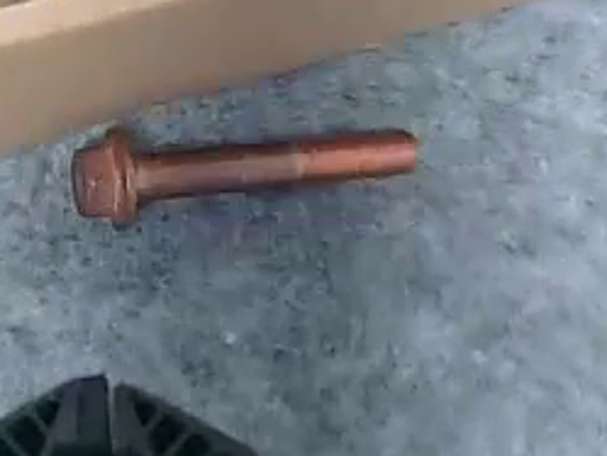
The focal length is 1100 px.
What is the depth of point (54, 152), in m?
0.233
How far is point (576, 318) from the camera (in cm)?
24.7
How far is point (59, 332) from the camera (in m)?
0.224
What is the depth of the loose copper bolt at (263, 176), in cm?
24.1
